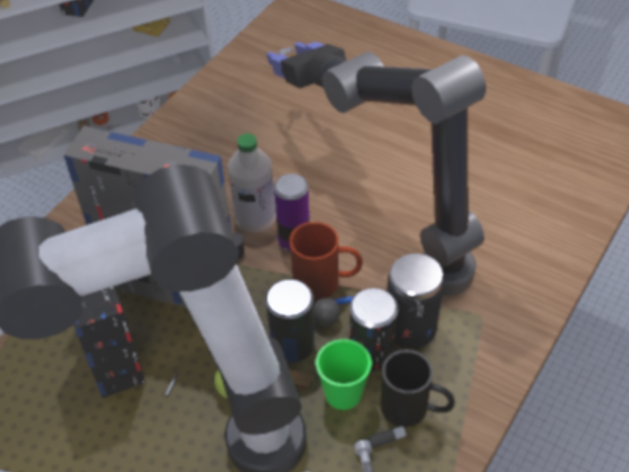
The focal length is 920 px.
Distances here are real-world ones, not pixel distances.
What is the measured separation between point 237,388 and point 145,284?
37.1cm

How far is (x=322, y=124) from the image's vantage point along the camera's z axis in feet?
5.499

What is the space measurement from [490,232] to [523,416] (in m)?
0.906

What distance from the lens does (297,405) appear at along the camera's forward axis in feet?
3.676

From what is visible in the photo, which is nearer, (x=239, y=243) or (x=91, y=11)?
(x=239, y=243)

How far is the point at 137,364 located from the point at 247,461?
0.215 meters

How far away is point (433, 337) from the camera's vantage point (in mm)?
1360

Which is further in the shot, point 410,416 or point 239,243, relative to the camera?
point 239,243

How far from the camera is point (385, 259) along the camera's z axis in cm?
147.0

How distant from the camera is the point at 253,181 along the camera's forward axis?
1420mm

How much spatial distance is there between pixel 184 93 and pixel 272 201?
1.237 feet

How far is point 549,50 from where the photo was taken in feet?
8.181

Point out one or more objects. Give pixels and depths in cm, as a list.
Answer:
- bottle (251, 185): 142.8 cm
- cup (342, 370): 131.3 cm
- box (109, 342): 122.9 cm
- can (374, 323): 124.3 cm

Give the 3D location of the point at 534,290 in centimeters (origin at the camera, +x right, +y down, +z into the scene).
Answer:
(34.0, 8.5, 142.4)

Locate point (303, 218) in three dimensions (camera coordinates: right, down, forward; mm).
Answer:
(-17, -27, 1427)

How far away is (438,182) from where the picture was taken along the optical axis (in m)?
1.286

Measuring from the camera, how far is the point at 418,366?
49.76 inches
